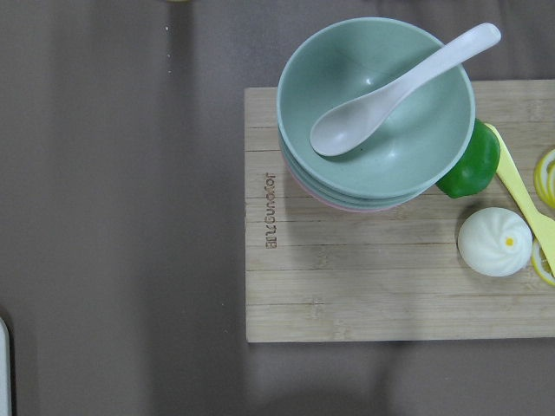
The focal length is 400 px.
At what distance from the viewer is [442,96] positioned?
29.1 cm

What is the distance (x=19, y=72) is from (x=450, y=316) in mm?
487

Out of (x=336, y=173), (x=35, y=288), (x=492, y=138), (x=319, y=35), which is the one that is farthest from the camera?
(x=35, y=288)

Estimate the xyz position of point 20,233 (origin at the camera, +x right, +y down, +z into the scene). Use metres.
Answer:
(-0.253, 0.026, 0.393)

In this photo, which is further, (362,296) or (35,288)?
(35,288)

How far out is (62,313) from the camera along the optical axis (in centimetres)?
38.3

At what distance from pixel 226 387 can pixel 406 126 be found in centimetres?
28.0

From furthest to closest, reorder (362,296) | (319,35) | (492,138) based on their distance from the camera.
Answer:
(362,296), (492,138), (319,35)

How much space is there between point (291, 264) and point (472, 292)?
16.4cm

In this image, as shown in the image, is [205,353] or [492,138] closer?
[492,138]

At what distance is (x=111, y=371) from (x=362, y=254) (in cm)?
25.9

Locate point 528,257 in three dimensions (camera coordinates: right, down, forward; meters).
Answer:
(0.210, 0.043, 0.336)

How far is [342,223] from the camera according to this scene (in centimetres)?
37.0

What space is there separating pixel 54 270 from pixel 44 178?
92 millimetres

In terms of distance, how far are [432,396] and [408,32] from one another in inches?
12.32

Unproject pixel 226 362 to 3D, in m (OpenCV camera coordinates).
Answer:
(-0.048, 0.146, 0.375)

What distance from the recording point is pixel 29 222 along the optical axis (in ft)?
1.292

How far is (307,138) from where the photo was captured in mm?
310

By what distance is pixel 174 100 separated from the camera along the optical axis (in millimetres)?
405

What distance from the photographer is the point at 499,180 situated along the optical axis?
371 millimetres

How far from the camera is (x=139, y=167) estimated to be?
39.8cm

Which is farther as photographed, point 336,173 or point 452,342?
point 452,342

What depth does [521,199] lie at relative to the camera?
36.1 centimetres
